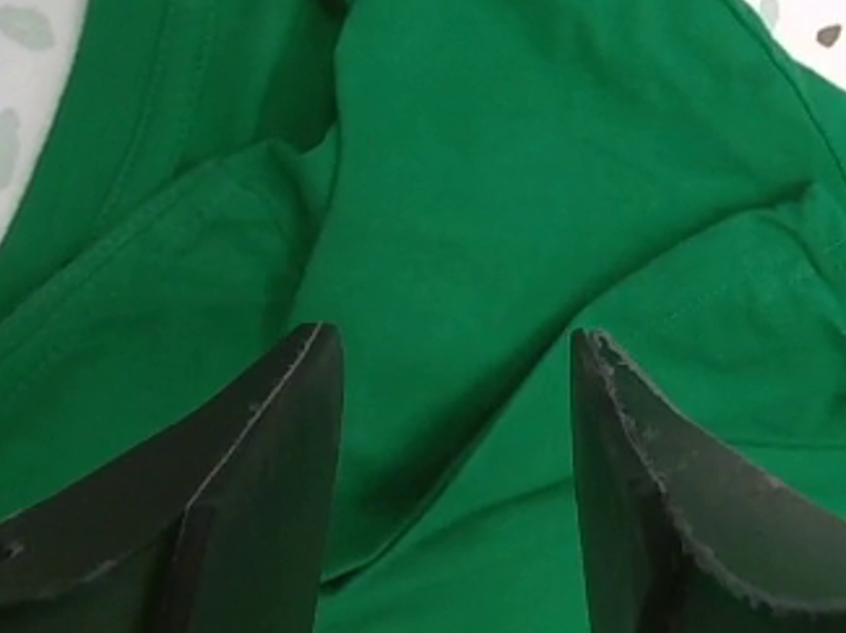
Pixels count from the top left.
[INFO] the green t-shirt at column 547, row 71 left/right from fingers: right 1.9 cm
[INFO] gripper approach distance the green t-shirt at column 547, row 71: 10.8 cm
